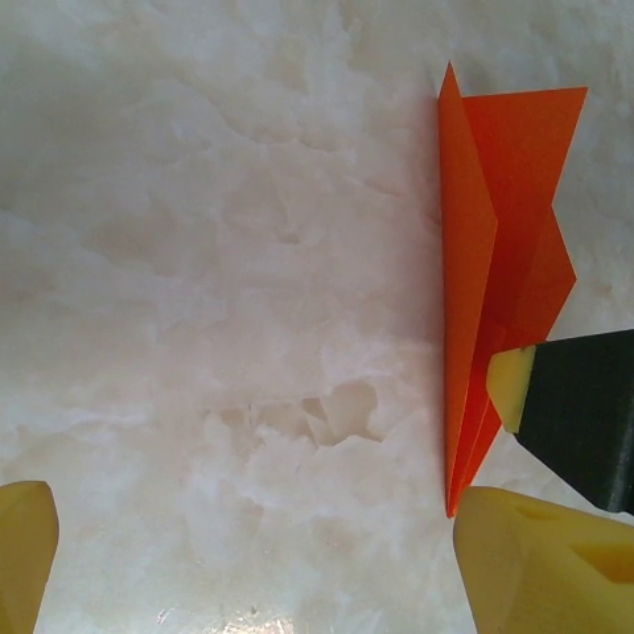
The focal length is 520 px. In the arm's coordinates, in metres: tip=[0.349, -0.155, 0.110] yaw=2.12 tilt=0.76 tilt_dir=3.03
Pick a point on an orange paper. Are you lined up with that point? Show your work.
Orange paper: at (507, 271)
Spot straight below the gripper: (113, 452)
Gap right in the picture ≈ 0.193 m
Gap up in the picture ≈ 0.081 m
Picture right, in the arm's axes = (cos(yaw), sin(yaw)) = (cos(2.12), sin(2.12)) = (-0.522, 0.853)
Picture up, in the arm's axes = (-sin(yaw), cos(yaw)) = (-0.853, -0.522)
Move = gap right · picture right + gap up · picture up = 0.193 · (-0.522, 0.853) + 0.081 · (-0.853, -0.522) = (-0.170, 0.122) m
Goal = tip + move = (0.349, -0.155) + (-0.170, 0.122) = (0.179, -0.033) m
Distance to move = √((-0.170)² + 0.122²) = 0.209 m
Lined up (within 0.02 m)? 0.209 ≥ 0.02, so no
